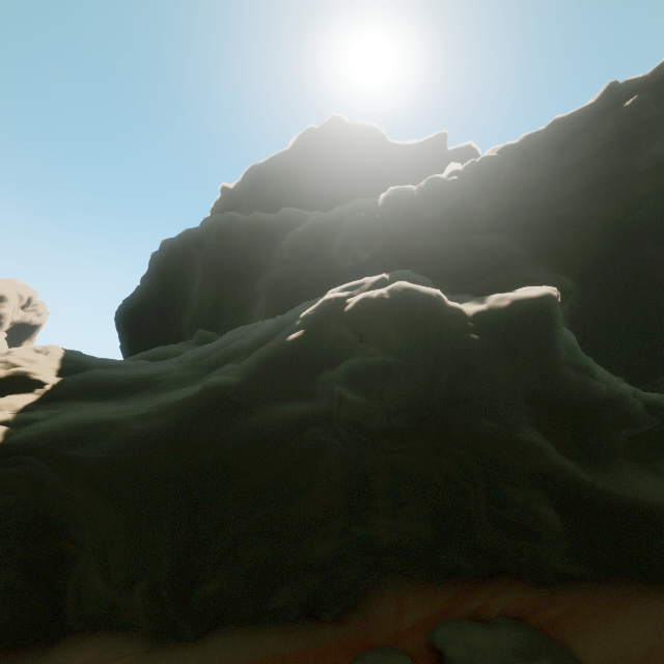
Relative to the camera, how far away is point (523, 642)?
7.43m

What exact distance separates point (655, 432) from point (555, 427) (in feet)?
11.4

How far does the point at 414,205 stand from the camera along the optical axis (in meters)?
19.5

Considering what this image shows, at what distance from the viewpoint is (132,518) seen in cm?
825

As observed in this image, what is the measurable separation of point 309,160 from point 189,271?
84.4 ft

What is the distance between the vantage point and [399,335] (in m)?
10.1

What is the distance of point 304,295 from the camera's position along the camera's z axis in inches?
896

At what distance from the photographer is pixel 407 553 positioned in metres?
9.07

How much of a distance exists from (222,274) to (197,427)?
2013 cm

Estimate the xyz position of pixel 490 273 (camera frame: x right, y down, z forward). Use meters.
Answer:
(7.26, -2.69, 15.24)

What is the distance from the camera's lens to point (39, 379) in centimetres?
1297

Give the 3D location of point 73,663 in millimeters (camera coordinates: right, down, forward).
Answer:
(-7042, 9017, 9031)

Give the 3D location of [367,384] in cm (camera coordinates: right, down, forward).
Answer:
(100, 147, 930)

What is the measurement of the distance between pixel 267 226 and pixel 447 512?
26.1m

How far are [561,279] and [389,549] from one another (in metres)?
12.8

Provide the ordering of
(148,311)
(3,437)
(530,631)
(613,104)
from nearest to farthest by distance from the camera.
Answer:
(530,631)
(3,437)
(613,104)
(148,311)

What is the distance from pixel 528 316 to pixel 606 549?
5.85 metres

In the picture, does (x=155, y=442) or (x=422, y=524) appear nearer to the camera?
(x=155, y=442)

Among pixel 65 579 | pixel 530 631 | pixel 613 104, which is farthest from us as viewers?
pixel 613 104

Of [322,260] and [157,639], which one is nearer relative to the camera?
[157,639]

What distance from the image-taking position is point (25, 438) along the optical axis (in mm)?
8633

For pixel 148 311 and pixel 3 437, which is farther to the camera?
pixel 148 311

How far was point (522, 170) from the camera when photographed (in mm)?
18656
